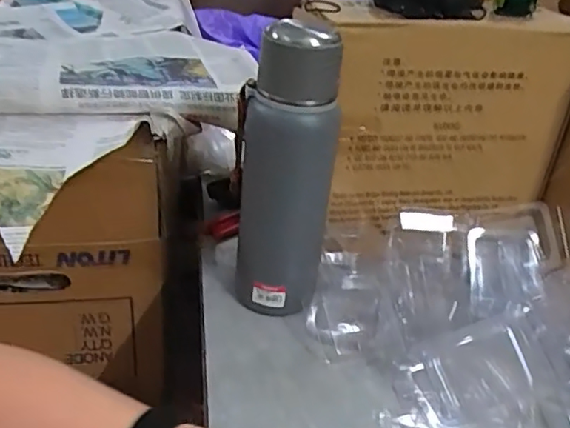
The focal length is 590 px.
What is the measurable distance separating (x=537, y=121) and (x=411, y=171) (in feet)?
0.474

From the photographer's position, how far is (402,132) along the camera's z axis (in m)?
0.607

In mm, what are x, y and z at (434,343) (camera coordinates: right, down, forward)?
(126, 110, 495)

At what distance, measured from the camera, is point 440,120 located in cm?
60.9

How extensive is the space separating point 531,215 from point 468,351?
247mm

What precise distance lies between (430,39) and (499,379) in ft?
1.029

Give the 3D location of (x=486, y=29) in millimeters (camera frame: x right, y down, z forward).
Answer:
(193, -176, 562)

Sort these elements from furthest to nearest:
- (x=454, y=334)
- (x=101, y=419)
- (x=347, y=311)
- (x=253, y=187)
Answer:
1. (x=347, y=311)
2. (x=253, y=187)
3. (x=454, y=334)
4. (x=101, y=419)

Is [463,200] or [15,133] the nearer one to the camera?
[15,133]

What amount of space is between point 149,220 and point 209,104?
160 millimetres

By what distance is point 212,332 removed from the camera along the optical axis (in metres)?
0.573

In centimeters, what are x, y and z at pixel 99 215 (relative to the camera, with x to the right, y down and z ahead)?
(-21.2, 0.2, 66.9)

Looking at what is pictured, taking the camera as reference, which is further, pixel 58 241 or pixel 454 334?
pixel 58 241

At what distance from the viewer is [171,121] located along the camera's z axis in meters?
0.613

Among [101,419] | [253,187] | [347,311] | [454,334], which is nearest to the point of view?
[101,419]

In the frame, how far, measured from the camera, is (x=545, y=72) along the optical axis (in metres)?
0.599

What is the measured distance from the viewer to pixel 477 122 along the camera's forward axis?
2.033 feet

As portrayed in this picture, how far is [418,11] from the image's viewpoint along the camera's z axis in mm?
566

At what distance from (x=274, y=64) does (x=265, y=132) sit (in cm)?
6.3

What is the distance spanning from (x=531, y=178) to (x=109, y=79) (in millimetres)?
478

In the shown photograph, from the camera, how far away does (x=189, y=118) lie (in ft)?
2.045

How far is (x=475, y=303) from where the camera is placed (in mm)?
628

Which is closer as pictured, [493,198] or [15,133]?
[15,133]
